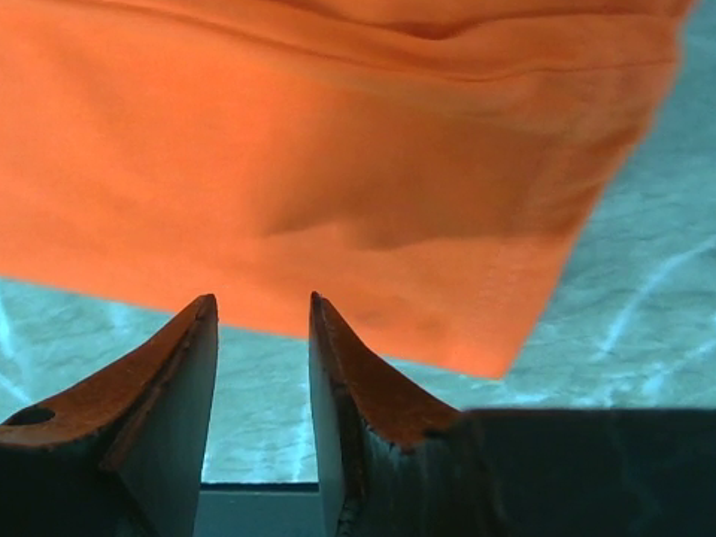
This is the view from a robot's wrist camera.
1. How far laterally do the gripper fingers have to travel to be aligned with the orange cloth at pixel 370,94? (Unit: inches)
right by 1.0 in
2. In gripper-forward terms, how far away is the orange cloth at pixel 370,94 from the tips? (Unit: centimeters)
3.5 cm
